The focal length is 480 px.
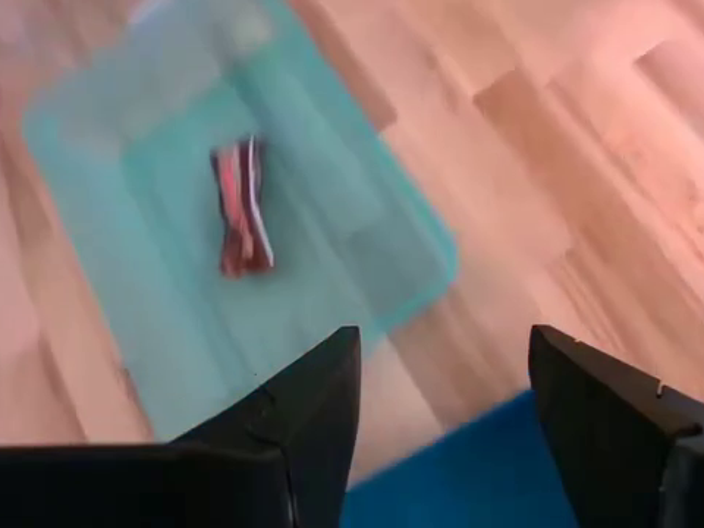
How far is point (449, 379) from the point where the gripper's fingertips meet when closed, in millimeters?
188

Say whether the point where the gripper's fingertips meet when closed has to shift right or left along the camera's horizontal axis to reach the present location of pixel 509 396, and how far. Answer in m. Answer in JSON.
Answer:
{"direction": "right", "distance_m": 0.070}

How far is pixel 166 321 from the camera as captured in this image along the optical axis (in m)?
0.353

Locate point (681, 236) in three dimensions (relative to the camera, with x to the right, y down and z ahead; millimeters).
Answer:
(191, -16, 255)

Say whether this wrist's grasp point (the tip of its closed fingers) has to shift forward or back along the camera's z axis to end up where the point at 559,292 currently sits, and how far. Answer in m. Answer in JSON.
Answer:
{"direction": "forward", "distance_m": 0.165}

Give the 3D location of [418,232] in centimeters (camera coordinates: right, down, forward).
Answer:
(4.4, -2.0, 30.6)

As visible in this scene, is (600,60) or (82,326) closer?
(600,60)

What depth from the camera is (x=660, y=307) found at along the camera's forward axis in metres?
0.253

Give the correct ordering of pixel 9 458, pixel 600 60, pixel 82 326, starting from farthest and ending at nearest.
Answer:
pixel 82 326 > pixel 600 60 > pixel 9 458

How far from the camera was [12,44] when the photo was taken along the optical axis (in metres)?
0.452

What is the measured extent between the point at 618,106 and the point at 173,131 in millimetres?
316

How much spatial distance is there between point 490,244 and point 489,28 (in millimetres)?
150

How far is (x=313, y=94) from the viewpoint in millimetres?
348

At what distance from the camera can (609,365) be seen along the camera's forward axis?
7.9 centimetres

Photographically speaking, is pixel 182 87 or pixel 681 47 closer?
pixel 681 47

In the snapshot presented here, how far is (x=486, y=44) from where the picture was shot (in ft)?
1.027

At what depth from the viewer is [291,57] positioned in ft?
1.177

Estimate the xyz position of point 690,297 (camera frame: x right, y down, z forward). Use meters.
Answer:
(0.192, 0.019, 0.249)

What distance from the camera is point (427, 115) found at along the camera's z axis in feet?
1.043

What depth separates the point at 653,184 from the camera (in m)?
0.264

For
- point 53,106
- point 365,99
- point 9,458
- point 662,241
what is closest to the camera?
point 9,458

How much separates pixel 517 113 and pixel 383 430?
0.218 metres

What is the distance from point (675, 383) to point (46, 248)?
0.451m

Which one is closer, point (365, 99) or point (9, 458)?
point (9, 458)

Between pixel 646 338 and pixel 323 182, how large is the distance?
0.739ft

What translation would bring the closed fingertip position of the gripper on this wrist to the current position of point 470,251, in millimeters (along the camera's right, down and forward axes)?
(51, -26, 186)

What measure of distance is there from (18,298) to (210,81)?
22.5 cm
